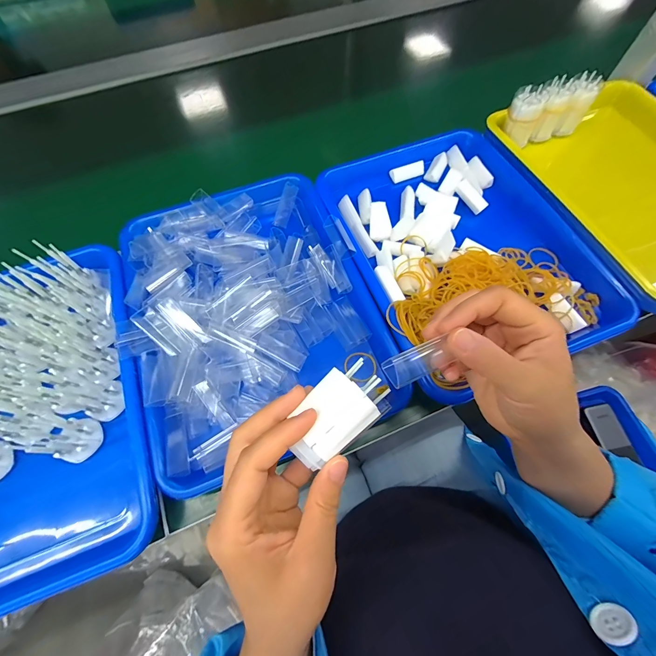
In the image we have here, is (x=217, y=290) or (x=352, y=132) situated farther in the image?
(x=352, y=132)

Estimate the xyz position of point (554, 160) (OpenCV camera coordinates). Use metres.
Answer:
(0.427, -0.316, 0.585)

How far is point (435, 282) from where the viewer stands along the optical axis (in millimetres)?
343

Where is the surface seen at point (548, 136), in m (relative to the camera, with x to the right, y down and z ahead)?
(0.310, -0.269, 0.436)

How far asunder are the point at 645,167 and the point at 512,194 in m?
0.256

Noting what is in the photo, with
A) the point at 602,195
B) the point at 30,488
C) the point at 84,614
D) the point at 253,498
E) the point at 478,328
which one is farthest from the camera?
the point at 84,614

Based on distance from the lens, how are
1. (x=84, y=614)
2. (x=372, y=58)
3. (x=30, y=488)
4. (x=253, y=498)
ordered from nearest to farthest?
(x=253, y=498)
(x=30, y=488)
(x=84, y=614)
(x=372, y=58)

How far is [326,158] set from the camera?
1186 millimetres

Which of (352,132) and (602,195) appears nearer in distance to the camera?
(602,195)

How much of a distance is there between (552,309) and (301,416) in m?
0.313

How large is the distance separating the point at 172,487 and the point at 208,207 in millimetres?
315

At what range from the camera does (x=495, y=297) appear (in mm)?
196

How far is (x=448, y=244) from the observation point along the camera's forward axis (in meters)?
0.361

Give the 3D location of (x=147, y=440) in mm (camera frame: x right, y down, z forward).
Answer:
(-163, 101, 281)

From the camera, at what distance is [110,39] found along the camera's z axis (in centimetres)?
95.2

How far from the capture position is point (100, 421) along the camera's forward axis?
0.303m

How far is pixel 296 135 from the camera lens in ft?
4.312

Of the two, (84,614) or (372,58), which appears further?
(372,58)

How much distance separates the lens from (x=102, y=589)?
797 millimetres

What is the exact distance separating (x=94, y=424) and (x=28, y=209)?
151.5 centimetres

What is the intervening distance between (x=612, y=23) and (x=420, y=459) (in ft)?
5.525

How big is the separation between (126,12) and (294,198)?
107.3 cm

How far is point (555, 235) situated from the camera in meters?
0.371
